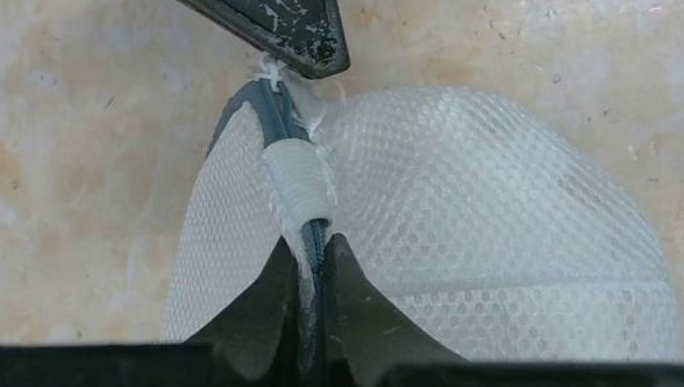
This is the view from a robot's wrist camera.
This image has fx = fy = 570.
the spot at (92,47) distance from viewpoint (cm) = 31.5
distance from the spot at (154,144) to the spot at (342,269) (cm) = 21.0
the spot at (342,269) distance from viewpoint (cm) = 11.7
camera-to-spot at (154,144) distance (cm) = 29.6
